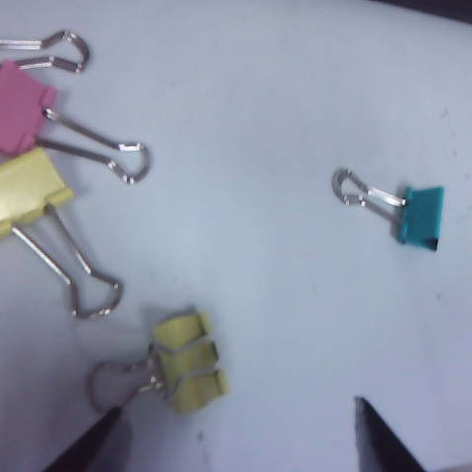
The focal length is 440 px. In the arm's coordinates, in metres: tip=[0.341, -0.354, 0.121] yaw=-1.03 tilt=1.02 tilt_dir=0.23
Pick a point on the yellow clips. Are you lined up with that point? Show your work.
Yellow clips: at (190, 361)
Going straight down, the gripper lands at: (188, 422)
Offset right in the image ≈ -0.003 m
Offset up in the image ≈ 0.016 m
Image right, in the arm's axes = (cos(yaw), sin(yaw)) = (cos(-1.03), sin(-1.03)) = (0.515, -0.857)
Image up, in the arm's axes = (-sin(yaw), cos(yaw)) = (0.857, 0.515)
Move = offset right × image right + offset up × image up = -0.003 × (0.515, -0.857) + 0.016 × (0.857, 0.515) = (0.012, 0.011) m
Goal = tip + move = (0.341, -0.354) + (0.012, 0.011) = (0.353, -0.343) m
Length of the move = √(0.012² + 0.011²) = 0.016 m
Lined up (within 0.02 m)? 0.016 < 0.02, so yes
